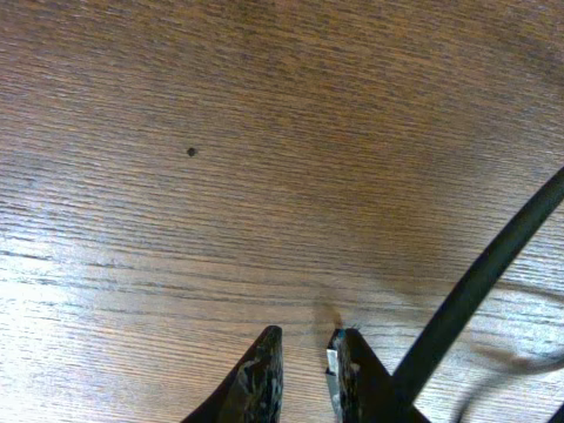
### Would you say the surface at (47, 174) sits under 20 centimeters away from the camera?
Yes

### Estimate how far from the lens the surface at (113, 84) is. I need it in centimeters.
12.7 centimeters.

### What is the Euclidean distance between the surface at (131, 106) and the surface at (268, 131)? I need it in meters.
The distance is about 0.045 meters.

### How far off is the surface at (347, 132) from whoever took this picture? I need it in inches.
About 5.0 inches from the camera.

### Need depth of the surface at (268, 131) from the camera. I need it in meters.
That's 0.129 meters.

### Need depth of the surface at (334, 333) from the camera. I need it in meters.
Depth: 0.158 meters.

